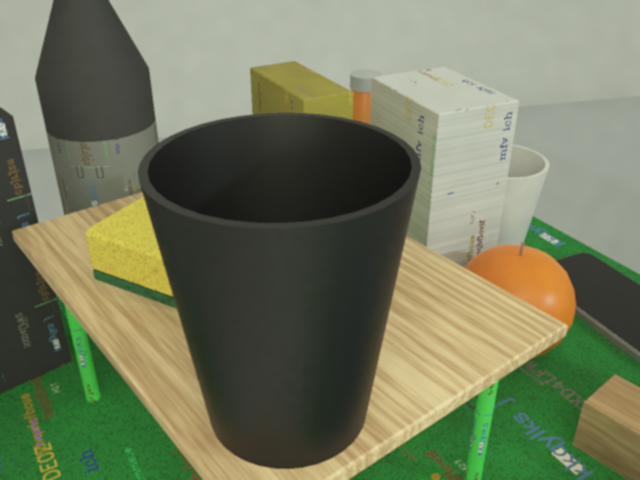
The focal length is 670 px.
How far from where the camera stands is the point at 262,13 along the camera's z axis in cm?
306.6

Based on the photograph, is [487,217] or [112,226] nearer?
[112,226]

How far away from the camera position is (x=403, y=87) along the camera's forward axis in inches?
19.51

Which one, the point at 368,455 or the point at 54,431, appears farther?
the point at 54,431

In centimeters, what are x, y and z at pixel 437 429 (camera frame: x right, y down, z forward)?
(7.5, 12.1, 43.0)

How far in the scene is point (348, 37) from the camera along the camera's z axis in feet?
10.555

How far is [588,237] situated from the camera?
7.935 feet

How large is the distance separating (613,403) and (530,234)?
0.881 feet

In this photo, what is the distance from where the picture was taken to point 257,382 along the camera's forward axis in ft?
0.718

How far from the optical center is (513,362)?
301mm

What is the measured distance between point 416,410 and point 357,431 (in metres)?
0.029

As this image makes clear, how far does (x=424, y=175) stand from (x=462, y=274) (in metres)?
0.136

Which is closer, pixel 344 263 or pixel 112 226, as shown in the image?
pixel 344 263

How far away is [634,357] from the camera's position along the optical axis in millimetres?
486

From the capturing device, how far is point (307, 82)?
496 mm

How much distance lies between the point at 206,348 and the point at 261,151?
3.20 inches

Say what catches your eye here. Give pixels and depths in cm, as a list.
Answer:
- cup (282, 284): 19.2 cm

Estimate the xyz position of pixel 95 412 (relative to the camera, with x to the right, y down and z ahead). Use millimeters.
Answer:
(-148, 113, 443)
